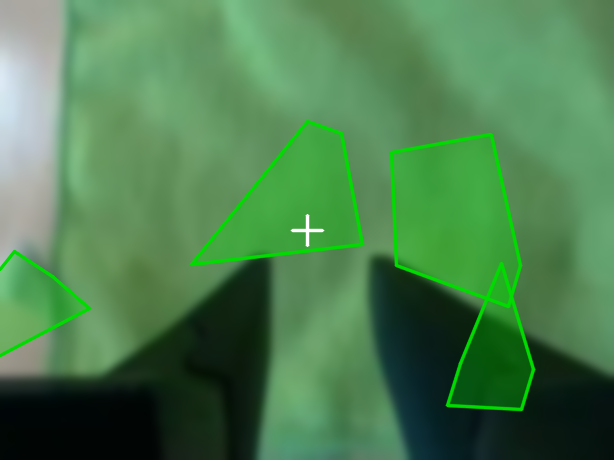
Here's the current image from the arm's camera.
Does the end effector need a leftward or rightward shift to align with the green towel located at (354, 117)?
right

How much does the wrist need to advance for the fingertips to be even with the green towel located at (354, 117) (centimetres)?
about 6.3 centimetres

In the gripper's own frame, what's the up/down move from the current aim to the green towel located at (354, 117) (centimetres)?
up 2.5 centimetres

